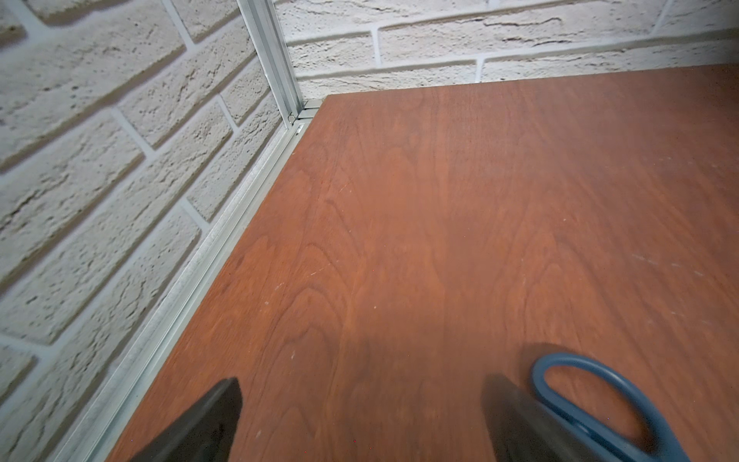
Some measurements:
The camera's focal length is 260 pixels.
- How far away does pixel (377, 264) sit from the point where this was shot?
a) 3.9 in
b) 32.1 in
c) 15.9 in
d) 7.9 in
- d
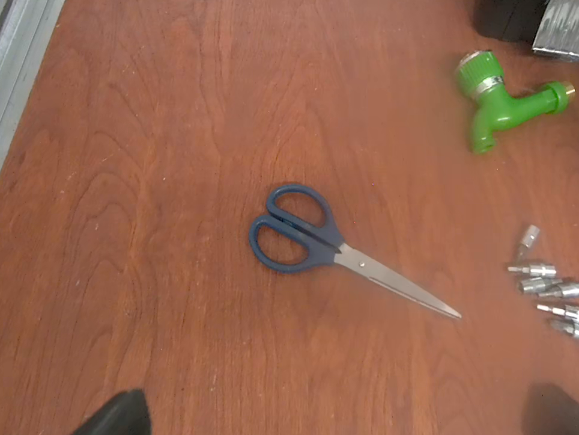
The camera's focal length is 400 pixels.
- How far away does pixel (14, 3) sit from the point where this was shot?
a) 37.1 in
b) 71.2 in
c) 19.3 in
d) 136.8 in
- c
